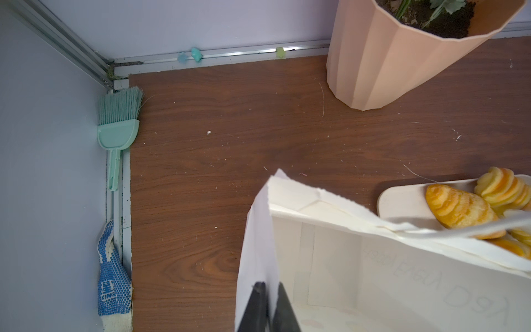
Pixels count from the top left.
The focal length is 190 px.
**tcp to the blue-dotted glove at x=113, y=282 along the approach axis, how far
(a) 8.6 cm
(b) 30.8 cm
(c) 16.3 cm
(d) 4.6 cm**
c

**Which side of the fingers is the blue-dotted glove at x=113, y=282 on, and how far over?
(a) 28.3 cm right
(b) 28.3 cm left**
b

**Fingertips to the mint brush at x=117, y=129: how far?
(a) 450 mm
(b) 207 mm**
a

